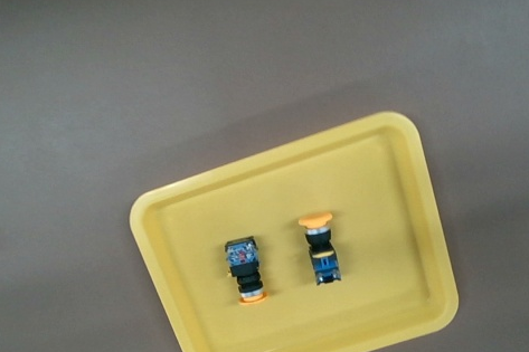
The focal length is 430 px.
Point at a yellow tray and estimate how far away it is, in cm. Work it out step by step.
Pixel: (359, 170)
Edge pixels: (162, 303), (437, 211)
Apparent size = sqrt((437 - 162)^2 + (303 - 211)^2) = 290 px
Actual size ≈ 33.2 cm
Distance = focal length * actual size / apparent size = 430 * 33.2 / 290 = 49.2 cm
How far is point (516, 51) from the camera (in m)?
0.464
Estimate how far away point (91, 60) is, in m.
0.474
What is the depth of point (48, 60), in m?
0.475
